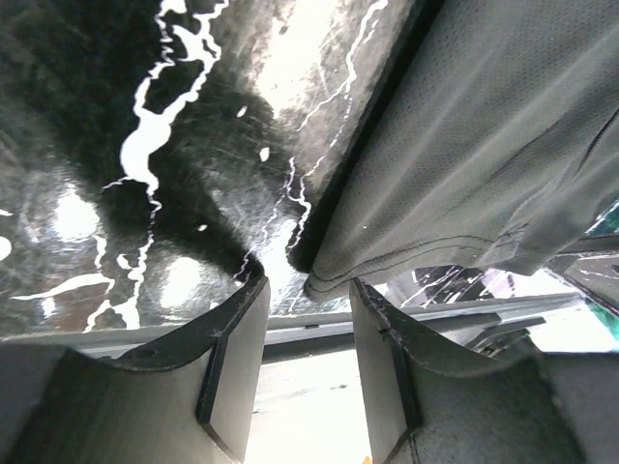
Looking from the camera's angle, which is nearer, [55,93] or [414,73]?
[55,93]

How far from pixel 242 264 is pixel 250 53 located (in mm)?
75

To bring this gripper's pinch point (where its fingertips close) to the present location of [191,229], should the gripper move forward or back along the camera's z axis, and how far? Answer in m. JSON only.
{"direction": "back", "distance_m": 0.037}

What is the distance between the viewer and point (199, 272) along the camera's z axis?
12.9 cm

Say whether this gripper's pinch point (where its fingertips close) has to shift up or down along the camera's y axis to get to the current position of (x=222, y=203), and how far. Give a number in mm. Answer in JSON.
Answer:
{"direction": "up", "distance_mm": 29}

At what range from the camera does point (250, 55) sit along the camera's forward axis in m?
0.08

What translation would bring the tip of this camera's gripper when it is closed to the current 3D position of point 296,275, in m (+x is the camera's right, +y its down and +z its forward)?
(-0.004, -0.003, 0.009)

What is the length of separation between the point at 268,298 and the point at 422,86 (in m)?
0.09

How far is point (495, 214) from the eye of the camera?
0.616 ft

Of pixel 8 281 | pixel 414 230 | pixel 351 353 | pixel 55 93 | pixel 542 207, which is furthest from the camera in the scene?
pixel 351 353

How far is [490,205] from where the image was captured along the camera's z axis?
0.18m

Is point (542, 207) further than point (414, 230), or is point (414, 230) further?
point (542, 207)

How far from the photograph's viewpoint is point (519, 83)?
0.408 feet

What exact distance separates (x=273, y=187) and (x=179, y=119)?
0.04 metres

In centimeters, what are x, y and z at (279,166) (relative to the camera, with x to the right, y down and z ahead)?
(-0.9, -2.0, 11.0)

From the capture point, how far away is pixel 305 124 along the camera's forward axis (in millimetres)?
103

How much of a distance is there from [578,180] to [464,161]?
12.0cm

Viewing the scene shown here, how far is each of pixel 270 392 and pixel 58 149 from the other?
206mm

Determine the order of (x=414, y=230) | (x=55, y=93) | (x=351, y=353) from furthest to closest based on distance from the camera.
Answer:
(x=351, y=353), (x=414, y=230), (x=55, y=93)

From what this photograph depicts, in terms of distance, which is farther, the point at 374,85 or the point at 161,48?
the point at 374,85

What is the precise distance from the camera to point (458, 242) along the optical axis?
0.19m

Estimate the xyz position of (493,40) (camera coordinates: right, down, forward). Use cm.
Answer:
(5.2, -5.5, 10.5)

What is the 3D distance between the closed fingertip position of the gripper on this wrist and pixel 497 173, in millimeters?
99

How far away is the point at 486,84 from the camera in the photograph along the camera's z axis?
0.12 m

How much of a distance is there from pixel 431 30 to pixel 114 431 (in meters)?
0.11

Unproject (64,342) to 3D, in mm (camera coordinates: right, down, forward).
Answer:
(-82, 36, 124)

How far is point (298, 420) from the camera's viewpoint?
1.076 feet
